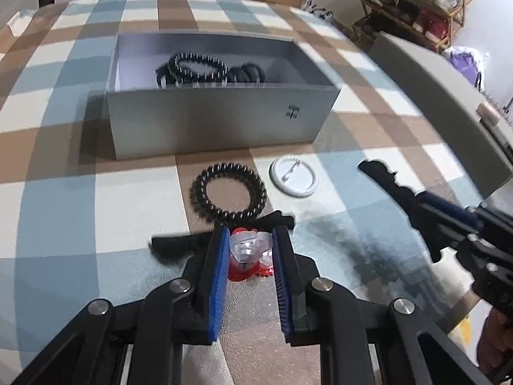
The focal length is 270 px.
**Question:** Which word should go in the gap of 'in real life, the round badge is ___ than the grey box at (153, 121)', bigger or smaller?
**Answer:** smaller

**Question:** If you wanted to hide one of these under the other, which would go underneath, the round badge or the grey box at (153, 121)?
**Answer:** the round badge

